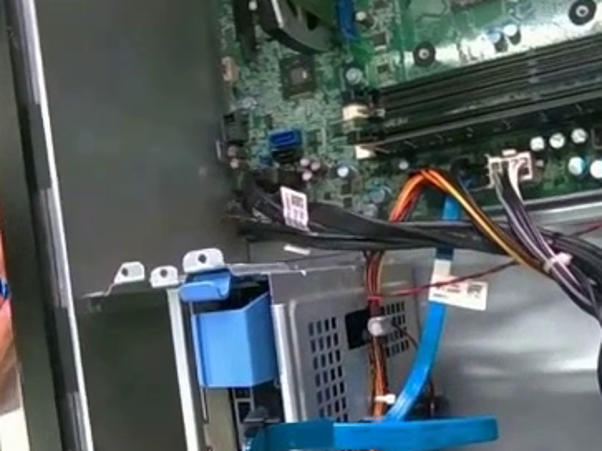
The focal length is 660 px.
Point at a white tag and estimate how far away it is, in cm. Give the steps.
Pixel: (466, 294)
Opposite edges: (432, 279), (487, 290)
Apparent size = sqrt((487 - 432)**2 + (290 - 279)**2) = 56 px
Real size ~ 2.5 cm
Depth = focal length * real size / apparent size = 660 * 2.5 / 56 = 29.5 cm
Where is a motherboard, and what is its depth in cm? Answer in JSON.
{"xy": [458, 32], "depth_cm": 31.9}
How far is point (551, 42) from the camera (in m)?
0.301
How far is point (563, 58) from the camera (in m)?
0.294
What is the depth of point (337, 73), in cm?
35.0
